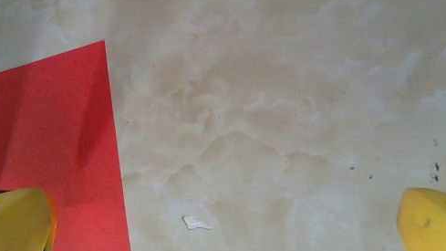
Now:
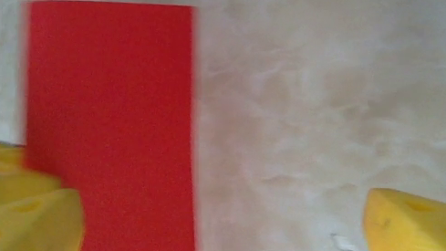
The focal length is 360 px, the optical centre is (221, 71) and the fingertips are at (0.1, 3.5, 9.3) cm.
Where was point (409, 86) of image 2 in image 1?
[219, 60]
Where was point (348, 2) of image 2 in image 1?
out of view
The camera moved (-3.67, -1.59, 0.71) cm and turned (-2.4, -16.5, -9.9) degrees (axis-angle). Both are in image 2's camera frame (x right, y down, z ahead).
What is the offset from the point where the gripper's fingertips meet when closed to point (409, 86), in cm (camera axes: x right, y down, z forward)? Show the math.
Same point in image 1: (219, 60)
Lens distortion: small
With the camera's turn undone = (219, 60) rotated by (2.4, 16.5, 9.9) degrees = (328, 53)
Shift in x = 328 - 409 = -81 px
Pixels from centre = 328 - 221 = 107 px
Depth = (focal length * move right - pixels from centre * move ahead) / shift = (360 * (-3.67) - 107 * 0.71) / (-81) = (-1321.2 - 75.97) / (-81) = -1397.17 / (-81) = 17.2 cm
Right of the camera = (x - centre x) * depth / focal length = (409 - 221) * 17.2 / 360 = 9.0 cm
Down from the camera = (y - centre y) * depth / focal length = (86 - 71) * 17.2 / 360 = 0.7 cm
Offset = (right, down, depth) - fingertips = (9.0, 0.7, 17.2) - (0.1, 3.5, 9.3) = (8.9, -2.8, 7.9) cm
Would the fingertips close on that exact spot? no
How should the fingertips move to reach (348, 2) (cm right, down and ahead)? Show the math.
Same point in image 1: out of view, so can't triangulate
Depth by eye ≈ 19.6 cm
Right of the camera = (x - centre x) * depth / focal length = (348 - 221) * 19.6 / 360 = 6.9 cm
Down from the camera = (y - centre y) * depth / focal length = (2 - 71) * 19.6 / 360 = -3.8 cm
Offset = (right, down, depth) - fingertips = (6.9, -3.8, 19.6) - (0.1, 3.5, 9.3) = (6.8, -7.3, 10.3) cm
Would the fingertips close on that exact spot? no
